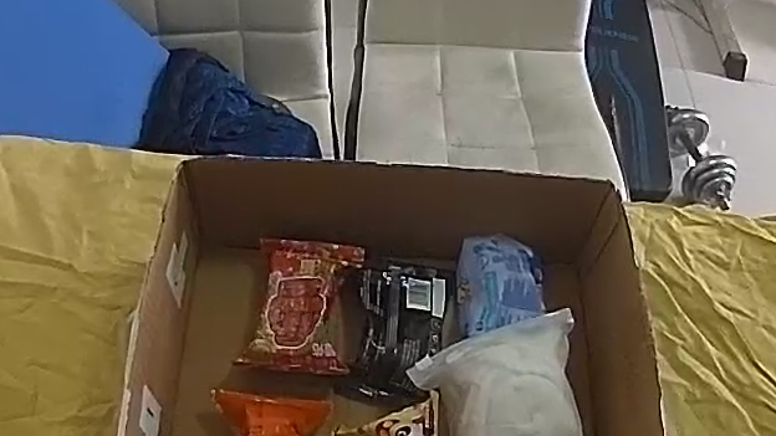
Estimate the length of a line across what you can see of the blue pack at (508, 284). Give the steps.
Physical span ~ 6.3 cm
Edge pixels: (458, 289), (541, 281)
Span in pixels = sqrt((541 - 458)**2 + (289 - 281)**2) = 83 px
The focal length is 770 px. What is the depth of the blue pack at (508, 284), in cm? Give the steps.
Distance = focal length * physical span / span in pixels = 770 * 6.3 / 83 = 58.4 cm
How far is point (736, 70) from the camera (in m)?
1.951
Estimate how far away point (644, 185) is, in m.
1.547
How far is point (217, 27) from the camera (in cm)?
108.4
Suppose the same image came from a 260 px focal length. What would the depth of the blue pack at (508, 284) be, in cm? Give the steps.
Distance = focal length * physical span / span in pixels = 260 * 6.3 / 83 = 19.7 cm
